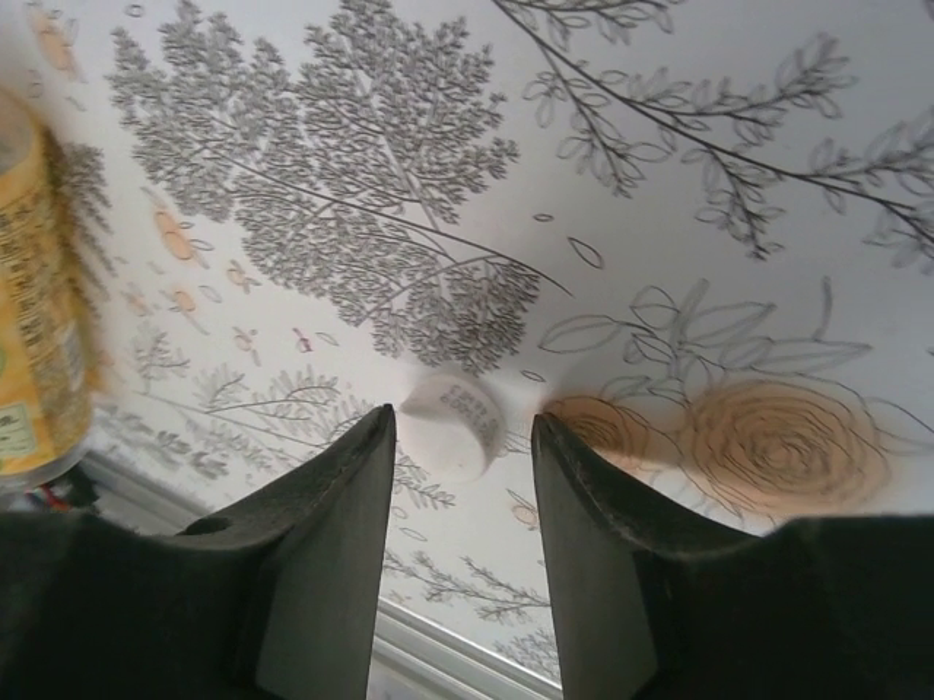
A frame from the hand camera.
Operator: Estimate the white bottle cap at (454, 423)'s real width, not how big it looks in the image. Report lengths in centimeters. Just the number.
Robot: 3.0
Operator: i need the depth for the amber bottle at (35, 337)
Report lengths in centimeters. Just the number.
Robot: 20.3
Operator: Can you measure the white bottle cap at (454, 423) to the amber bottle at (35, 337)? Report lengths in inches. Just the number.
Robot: 6.4
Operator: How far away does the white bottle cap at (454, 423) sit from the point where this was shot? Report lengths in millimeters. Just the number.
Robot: 147
